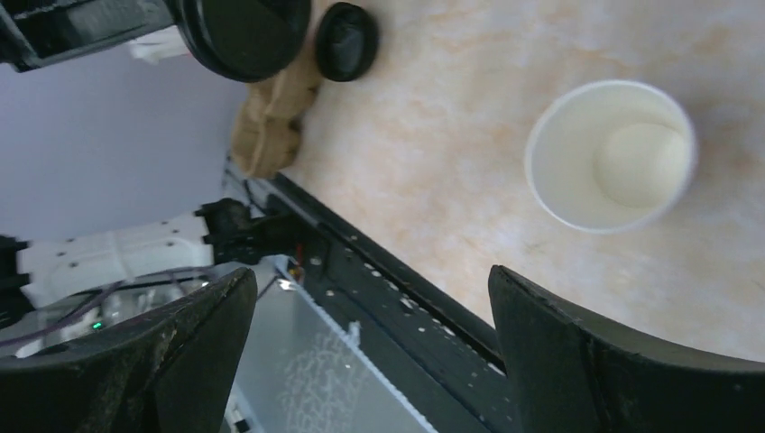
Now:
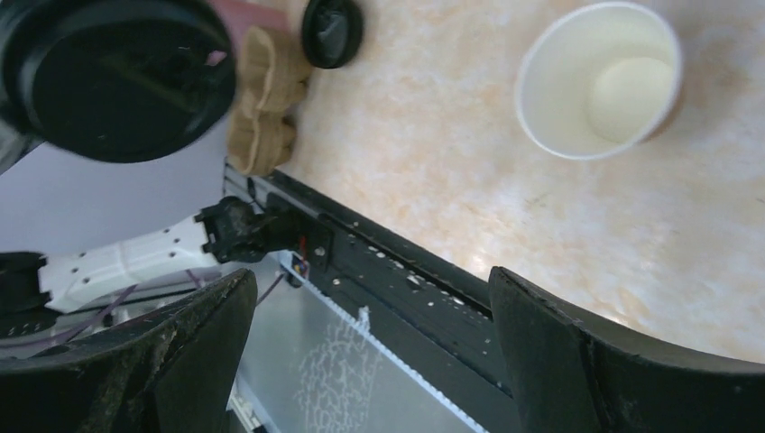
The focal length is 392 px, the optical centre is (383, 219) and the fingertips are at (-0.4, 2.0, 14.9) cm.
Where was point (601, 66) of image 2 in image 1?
[615, 127]
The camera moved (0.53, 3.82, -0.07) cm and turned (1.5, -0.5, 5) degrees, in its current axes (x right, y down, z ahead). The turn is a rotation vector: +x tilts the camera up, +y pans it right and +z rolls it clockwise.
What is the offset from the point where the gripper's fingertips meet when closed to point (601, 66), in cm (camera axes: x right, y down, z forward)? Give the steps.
Match in image 1: (615, 127)
Lens distortion: small
Corrected for the turn = (615, 127) rotated by (-1.5, 0.5, -5) degrees = (610, 117)
Shift in y = 117 - 66 = 51 px
Pixels from centre = 117 - 219 = -102 px
Depth = (focal length × move down - pixels from centre × move ahead) / shift = (392 × 3.82 - (-102) × (-0.07)) / 51 = (1497.44 - 7.14) / 51 = 1490.3 / 51 = 29.2 cm
Right of the camera ≈ 16.5 cm
Down from the camera ≈ -11.6 cm
From the fingertips = (right, down, depth) - fingertips = (16.5, -11.6, 29.2) - (-0.4, 2.0, 14.9) = (16.9, -13.6, 14.3) cm
Between the fingers? no
